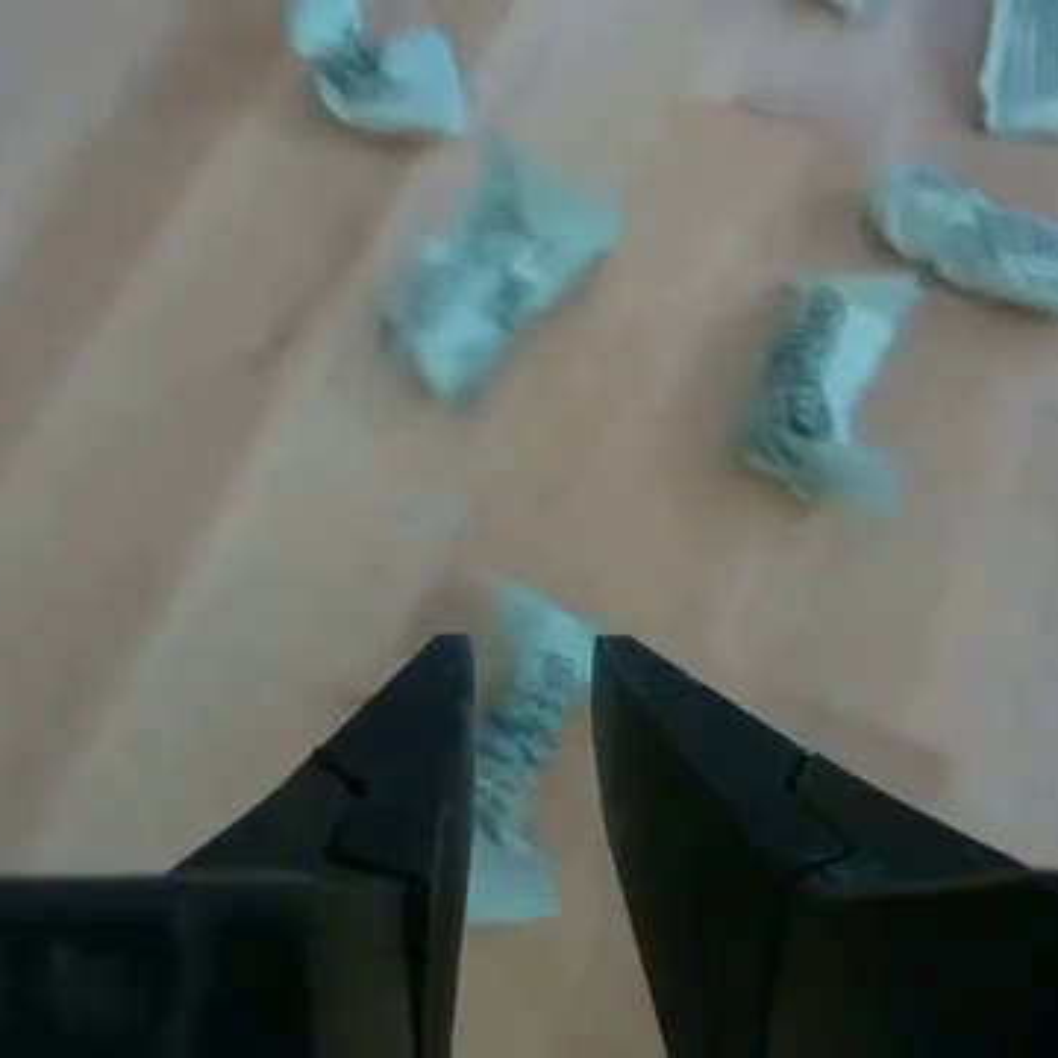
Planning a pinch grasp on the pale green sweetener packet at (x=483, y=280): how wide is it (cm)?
My estimate is 2.7 cm.
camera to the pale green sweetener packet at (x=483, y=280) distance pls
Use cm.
Roughly 18.7 cm.
